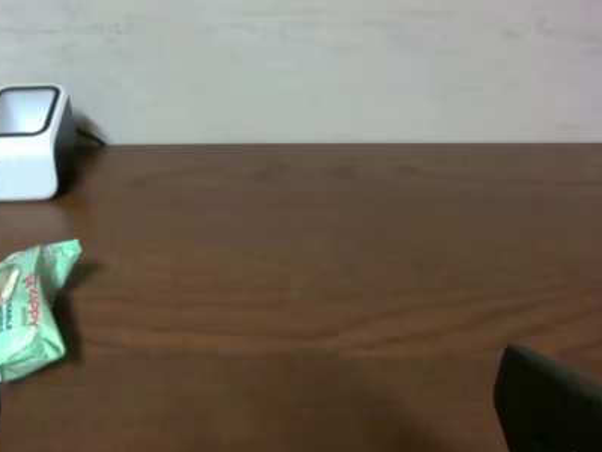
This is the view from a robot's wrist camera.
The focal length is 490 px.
**Question:** Scanning the camera image from right to left, does the teal packet near x=9, y=329 show up later than the gripper?
**Answer:** yes

**Question:** Would the teal packet near x=9, y=329 survive a crop that discards the right half of the image?
**Answer:** yes

